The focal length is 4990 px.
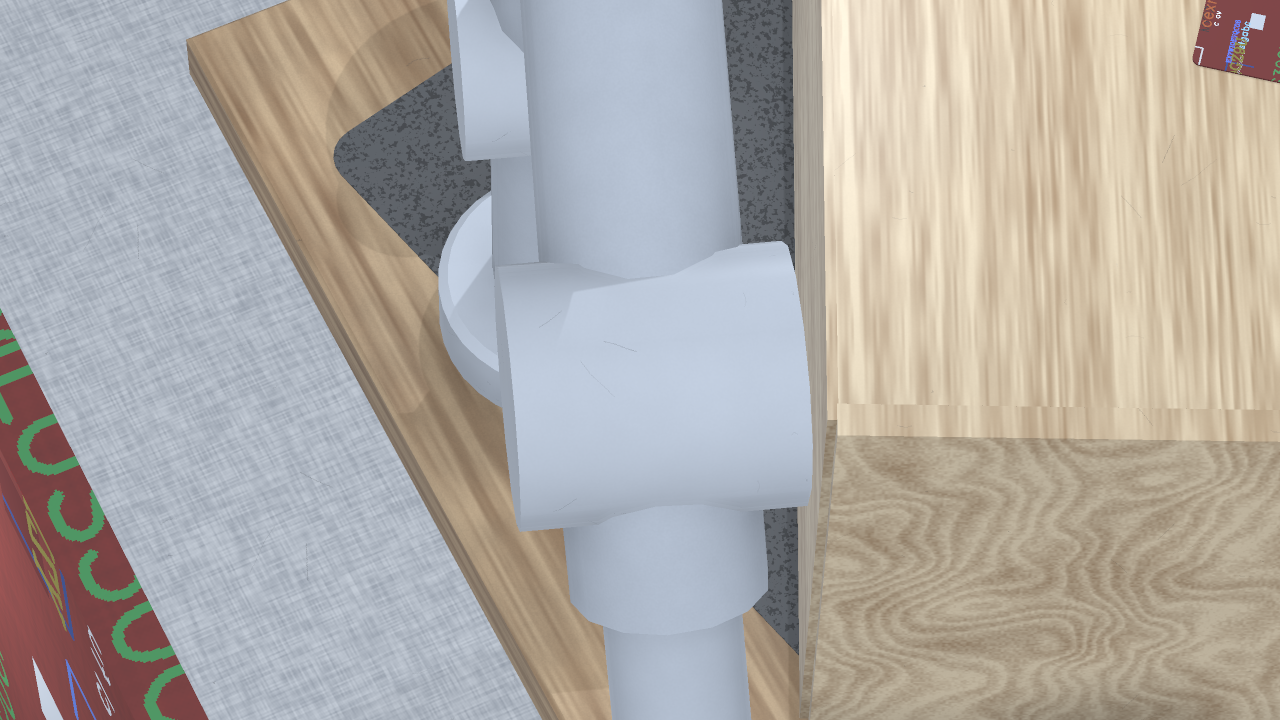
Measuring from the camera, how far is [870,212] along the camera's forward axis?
182.7 cm

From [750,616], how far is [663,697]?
447 millimetres

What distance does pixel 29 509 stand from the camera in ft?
5.050

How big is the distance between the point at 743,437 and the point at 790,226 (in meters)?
0.608

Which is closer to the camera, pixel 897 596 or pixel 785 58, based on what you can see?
pixel 897 596

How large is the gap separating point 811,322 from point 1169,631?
181mm

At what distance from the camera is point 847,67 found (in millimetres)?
1861

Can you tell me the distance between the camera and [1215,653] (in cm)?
191.2

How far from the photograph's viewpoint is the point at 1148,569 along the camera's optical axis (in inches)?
73.10

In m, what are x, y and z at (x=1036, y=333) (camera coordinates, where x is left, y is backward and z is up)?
(-0.143, -1.800, 0.010)

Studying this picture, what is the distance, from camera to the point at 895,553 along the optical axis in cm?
184.8

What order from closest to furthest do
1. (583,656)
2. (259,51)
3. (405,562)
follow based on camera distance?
(583,656)
(259,51)
(405,562)

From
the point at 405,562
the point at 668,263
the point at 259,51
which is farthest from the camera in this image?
the point at 405,562

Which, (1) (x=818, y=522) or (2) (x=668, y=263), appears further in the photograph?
(1) (x=818, y=522)

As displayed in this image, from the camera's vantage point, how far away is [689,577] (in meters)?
1.524

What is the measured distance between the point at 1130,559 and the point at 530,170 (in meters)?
0.280

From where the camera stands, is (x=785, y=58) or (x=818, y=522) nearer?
(x=818, y=522)

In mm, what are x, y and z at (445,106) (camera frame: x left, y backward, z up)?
(83, -2125, 108)

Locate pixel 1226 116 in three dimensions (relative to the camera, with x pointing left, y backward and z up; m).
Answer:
(-0.218, -1.852, 0.090)

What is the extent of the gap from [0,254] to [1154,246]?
1268mm

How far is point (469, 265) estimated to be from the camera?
80.37 inches

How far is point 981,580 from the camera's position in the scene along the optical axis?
1865 millimetres

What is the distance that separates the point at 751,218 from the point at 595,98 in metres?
0.579
